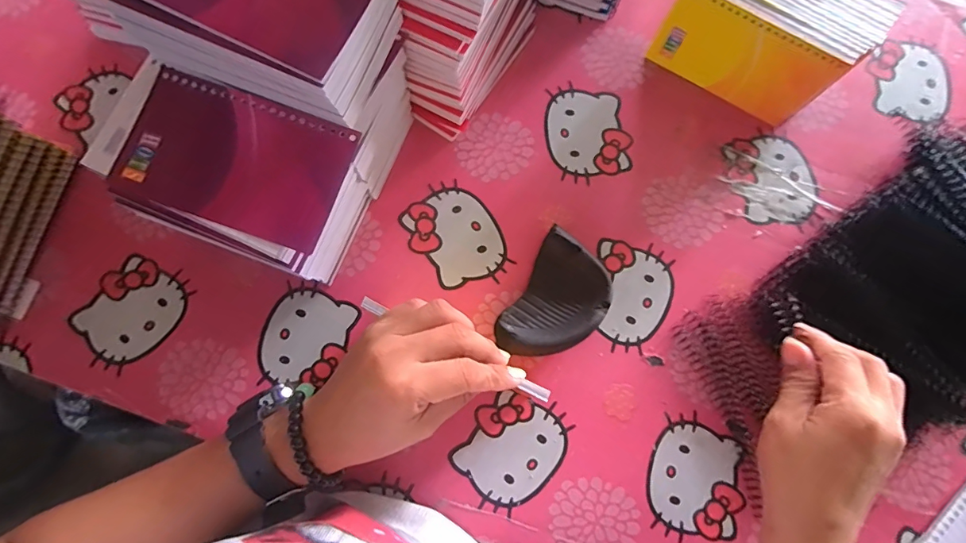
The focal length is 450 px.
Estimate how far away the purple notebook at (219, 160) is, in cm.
26.5
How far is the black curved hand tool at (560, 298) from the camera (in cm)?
35.5
